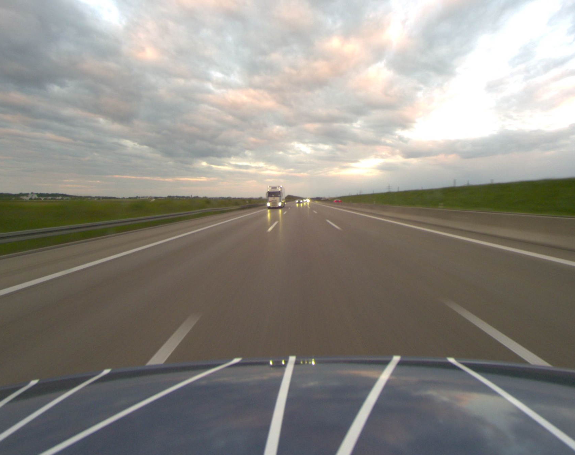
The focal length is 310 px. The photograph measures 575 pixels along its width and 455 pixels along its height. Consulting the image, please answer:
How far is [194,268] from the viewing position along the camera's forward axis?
26.1ft

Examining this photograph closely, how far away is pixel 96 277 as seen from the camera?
7229 millimetres

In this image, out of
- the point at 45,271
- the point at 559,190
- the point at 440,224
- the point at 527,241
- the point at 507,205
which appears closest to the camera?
the point at 45,271

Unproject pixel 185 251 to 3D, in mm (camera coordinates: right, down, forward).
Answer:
(-3470, 765, 10708)

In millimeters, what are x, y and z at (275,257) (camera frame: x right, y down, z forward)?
(-324, 827, 8997)

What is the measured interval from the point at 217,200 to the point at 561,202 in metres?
42.8

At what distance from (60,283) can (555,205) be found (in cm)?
4416

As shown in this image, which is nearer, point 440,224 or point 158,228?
point 440,224

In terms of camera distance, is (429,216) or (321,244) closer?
(321,244)

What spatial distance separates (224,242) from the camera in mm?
12457

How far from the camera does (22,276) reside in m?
7.61

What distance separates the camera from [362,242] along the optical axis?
37.5 feet

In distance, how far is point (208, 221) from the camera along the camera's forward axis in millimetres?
24982

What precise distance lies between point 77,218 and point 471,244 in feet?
60.8

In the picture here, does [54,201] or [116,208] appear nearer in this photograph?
[54,201]

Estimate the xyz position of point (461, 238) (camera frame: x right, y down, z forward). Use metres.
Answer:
(6.48, 0.40, 11.43)

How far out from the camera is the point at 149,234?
16192 millimetres

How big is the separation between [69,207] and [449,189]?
69248 millimetres

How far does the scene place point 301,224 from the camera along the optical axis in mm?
20061

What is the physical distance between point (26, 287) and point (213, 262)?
3883 millimetres

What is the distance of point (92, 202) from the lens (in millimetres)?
19107

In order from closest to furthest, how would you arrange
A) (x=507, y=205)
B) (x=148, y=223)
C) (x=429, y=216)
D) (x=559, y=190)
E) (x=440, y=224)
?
(x=440, y=224)
(x=429, y=216)
(x=148, y=223)
(x=559, y=190)
(x=507, y=205)

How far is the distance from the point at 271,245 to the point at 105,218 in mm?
12300
